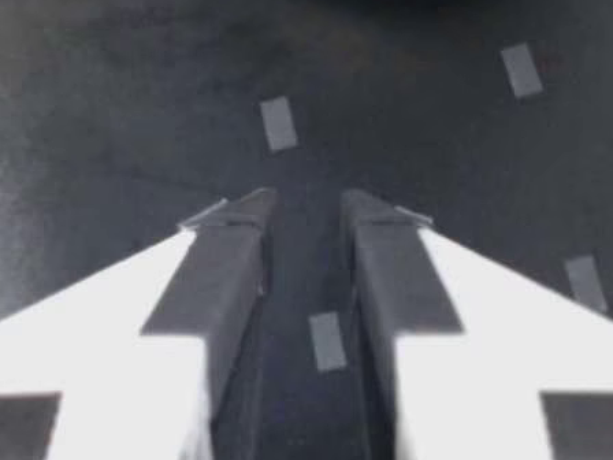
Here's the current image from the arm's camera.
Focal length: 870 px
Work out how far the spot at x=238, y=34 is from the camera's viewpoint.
approx. 32 centimetres
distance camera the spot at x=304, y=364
approx. 30 centimetres
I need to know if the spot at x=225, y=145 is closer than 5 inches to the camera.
no
